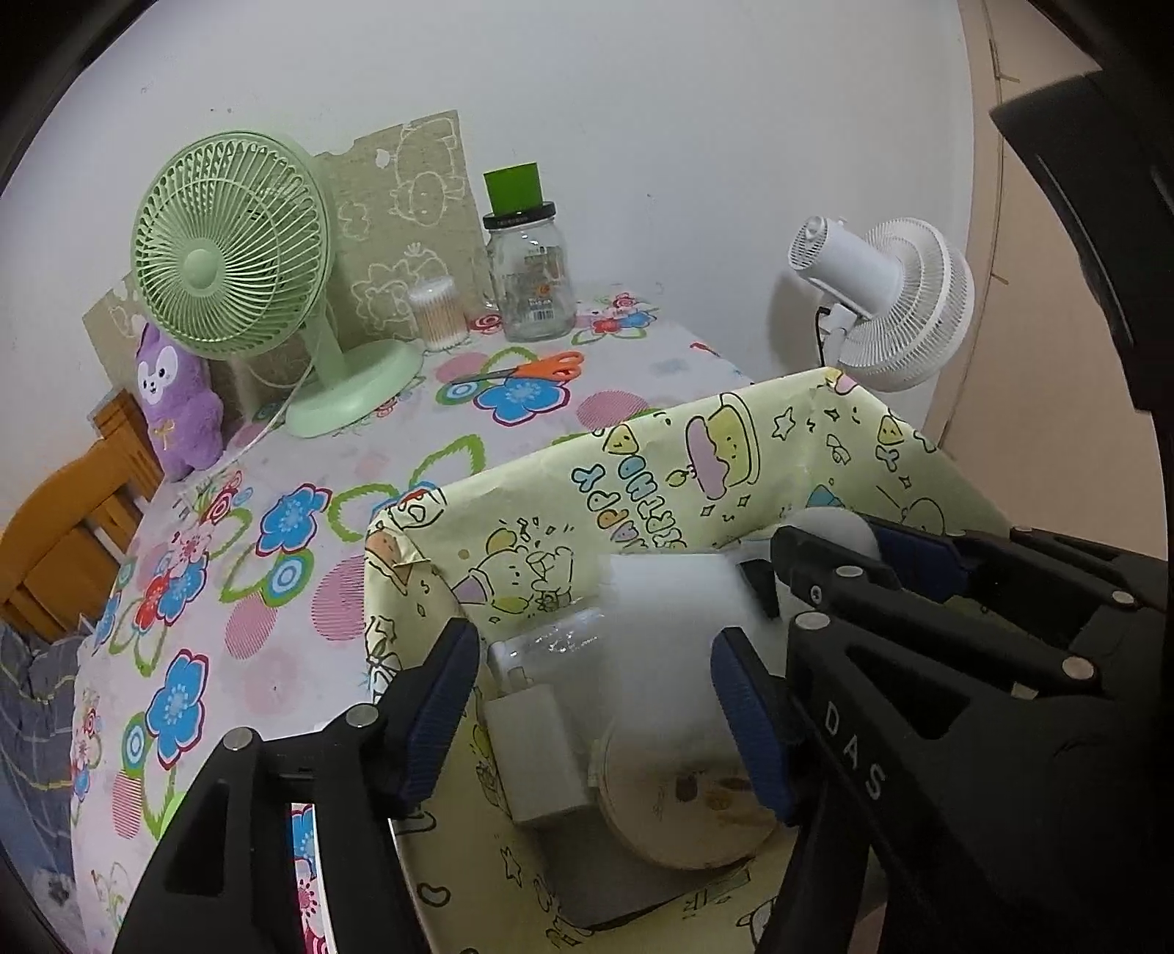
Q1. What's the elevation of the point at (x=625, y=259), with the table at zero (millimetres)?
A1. approx. 26 mm

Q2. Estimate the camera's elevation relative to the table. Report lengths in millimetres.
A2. approx. 192 mm

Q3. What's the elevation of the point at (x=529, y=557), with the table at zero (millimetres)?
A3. approx. 64 mm

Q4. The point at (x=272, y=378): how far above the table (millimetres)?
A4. approx. 28 mm

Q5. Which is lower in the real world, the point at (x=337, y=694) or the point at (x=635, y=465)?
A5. the point at (x=337, y=694)

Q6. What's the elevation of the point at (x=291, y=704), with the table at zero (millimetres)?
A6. approx. 0 mm

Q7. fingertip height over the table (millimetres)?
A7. approx. 74 mm

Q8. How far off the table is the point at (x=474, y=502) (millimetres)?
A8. approx. 95 mm

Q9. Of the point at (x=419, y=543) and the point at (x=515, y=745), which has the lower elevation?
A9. the point at (x=515, y=745)

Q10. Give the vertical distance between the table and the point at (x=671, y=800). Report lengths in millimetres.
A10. approx. 30 mm

